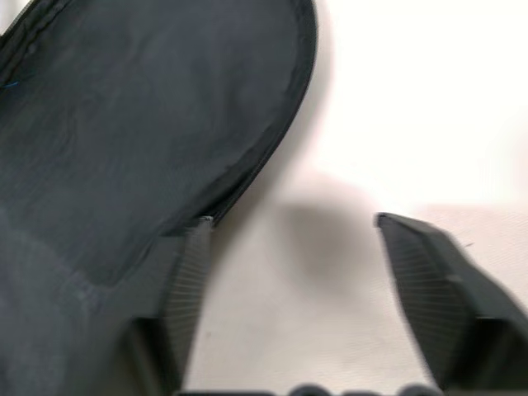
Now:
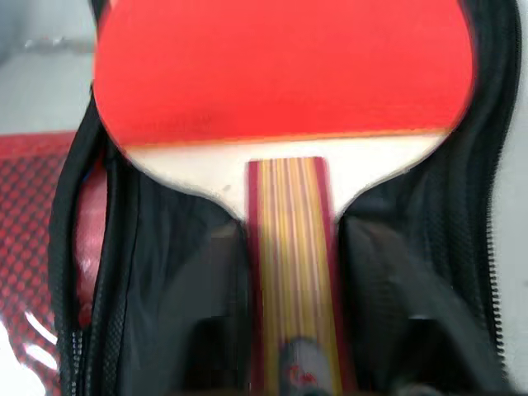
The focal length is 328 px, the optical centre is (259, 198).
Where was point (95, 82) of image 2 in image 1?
out of view
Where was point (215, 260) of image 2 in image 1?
on the gripper
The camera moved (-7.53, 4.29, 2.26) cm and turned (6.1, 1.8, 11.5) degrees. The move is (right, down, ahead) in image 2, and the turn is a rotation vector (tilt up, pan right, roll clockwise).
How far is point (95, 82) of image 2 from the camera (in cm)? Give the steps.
Match in image 1: out of view, so can't triangulate
Depth by eye ≈ 11.2 cm
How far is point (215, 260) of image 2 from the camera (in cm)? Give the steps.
Match in image 1: it moves with the camera, so can't triangulate
Depth by eye ≈ 7.2 cm
